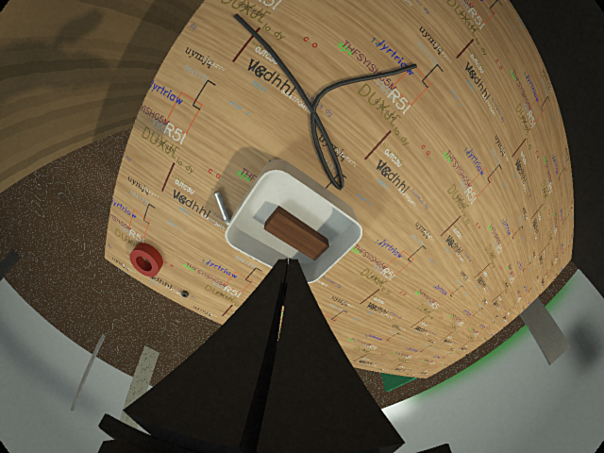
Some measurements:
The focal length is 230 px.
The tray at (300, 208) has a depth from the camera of 0.284m.
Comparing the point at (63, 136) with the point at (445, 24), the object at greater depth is the point at (63, 136).
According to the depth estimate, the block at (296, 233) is 0.282m from the camera.
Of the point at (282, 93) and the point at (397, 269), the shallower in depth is the point at (282, 93).
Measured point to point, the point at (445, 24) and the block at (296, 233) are 0.330m apart.
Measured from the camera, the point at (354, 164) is 0.259m away.
